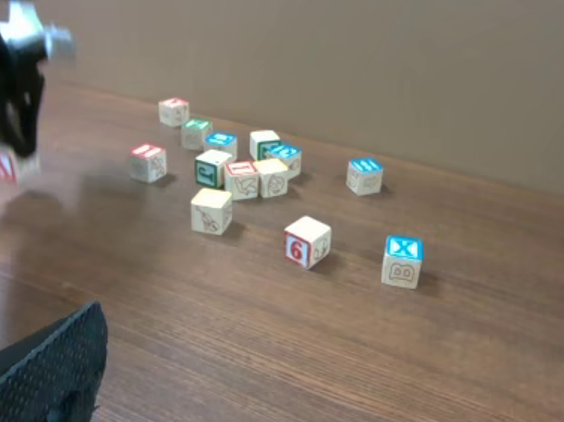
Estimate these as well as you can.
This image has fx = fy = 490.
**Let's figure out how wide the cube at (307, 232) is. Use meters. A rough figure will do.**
My estimate is 0.04 m.

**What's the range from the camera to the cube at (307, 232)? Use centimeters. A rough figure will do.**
Somewhere near 41 cm.

